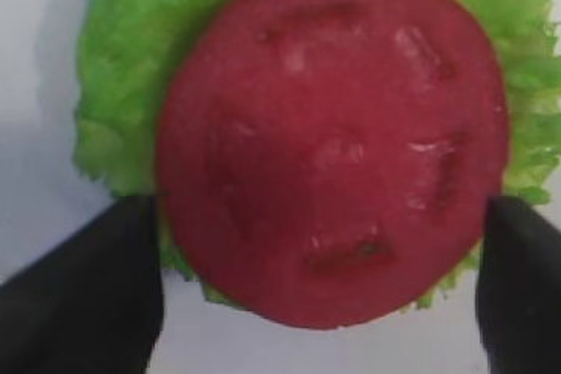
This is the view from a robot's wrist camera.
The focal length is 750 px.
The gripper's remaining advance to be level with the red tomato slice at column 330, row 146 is 0.038m.
